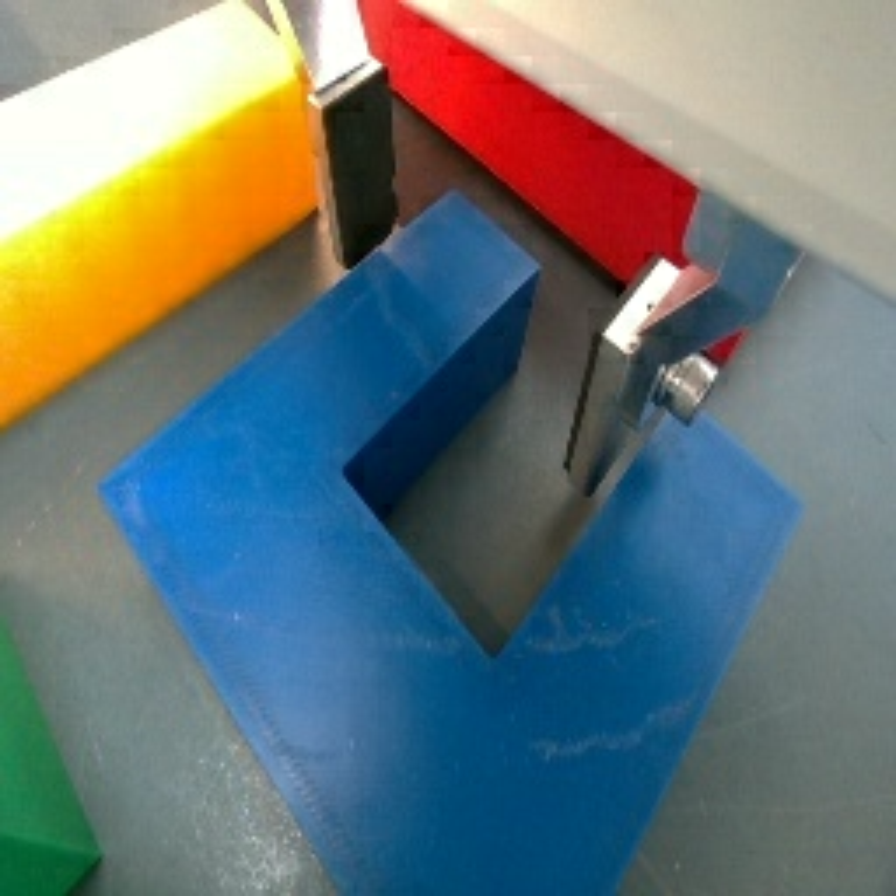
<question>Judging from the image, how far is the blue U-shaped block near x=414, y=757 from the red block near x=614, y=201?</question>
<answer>5.1 inches.</answer>
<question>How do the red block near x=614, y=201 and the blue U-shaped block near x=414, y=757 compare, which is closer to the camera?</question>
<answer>The blue U-shaped block.</answer>
